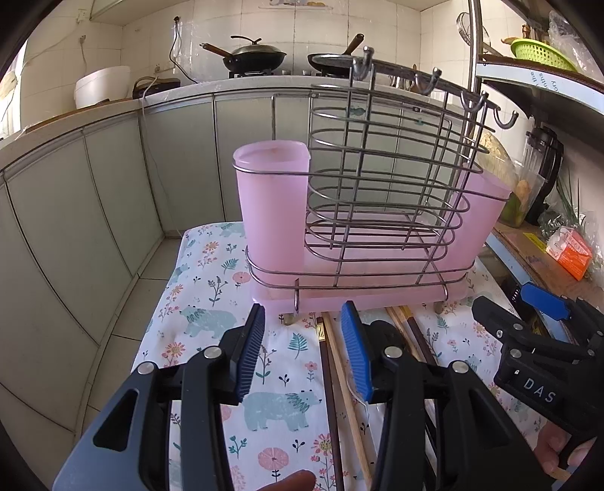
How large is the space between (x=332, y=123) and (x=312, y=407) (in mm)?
953

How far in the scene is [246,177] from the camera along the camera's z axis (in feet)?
0.525

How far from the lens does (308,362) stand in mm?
202

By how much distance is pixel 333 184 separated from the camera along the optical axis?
102.7cm

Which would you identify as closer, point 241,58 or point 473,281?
point 473,281

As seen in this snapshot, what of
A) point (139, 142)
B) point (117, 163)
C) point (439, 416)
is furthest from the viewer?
point (139, 142)

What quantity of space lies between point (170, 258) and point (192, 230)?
2.665 feet

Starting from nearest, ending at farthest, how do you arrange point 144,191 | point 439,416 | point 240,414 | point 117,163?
point 439,416 < point 240,414 < point 117,163 < point 144,191

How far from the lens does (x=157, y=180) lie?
0.934 meters

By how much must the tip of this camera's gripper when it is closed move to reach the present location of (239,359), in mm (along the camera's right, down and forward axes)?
(-22, 5, -57)

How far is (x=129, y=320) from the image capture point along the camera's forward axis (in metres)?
0.713

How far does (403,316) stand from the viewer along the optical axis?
0.813 ft

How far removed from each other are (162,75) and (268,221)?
5.413 feet

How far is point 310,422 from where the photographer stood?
6.06 inches

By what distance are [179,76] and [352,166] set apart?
4.139ft

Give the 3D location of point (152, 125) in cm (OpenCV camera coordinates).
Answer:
(-67.0, -54.7, 76.6)

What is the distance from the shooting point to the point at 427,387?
6.1 centimetres

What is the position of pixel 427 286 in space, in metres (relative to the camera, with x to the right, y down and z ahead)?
(0.144, 0.044, 0.240)

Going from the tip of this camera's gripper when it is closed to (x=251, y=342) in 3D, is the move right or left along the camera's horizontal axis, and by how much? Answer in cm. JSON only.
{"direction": "left", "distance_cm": 2.1}

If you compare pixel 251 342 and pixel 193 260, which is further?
pixel 193 260

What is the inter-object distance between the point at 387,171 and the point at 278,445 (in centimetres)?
107.8

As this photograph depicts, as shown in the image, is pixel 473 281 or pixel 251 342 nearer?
pixel 251 342

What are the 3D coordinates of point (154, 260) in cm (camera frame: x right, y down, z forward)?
(-74.8, 5.8, 100.4)

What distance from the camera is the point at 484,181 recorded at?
6.58 inches

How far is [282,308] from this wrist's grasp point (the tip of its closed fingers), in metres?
0.099

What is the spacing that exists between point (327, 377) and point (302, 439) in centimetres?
6.4

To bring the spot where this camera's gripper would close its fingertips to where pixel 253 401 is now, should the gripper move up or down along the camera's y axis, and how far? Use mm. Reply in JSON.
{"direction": "down", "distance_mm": 97}
